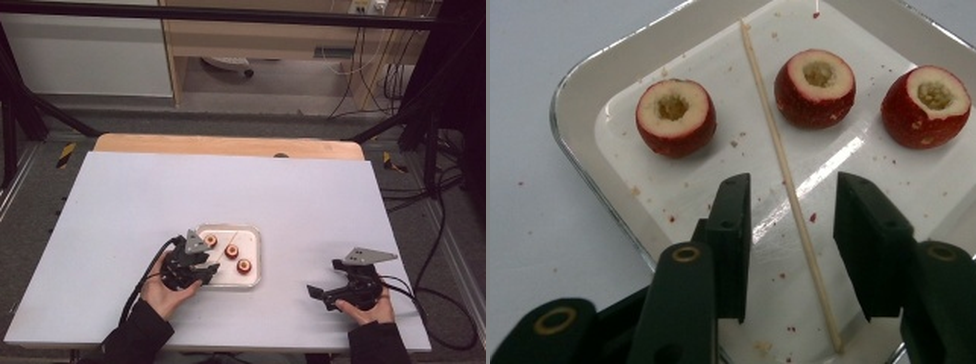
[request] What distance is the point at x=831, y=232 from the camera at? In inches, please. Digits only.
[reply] 4.6
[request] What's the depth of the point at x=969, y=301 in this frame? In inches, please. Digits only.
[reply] 1.9
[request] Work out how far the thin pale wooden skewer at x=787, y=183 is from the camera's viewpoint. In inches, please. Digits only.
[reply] 4.9
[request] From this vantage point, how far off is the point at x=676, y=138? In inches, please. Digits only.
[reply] 4.6
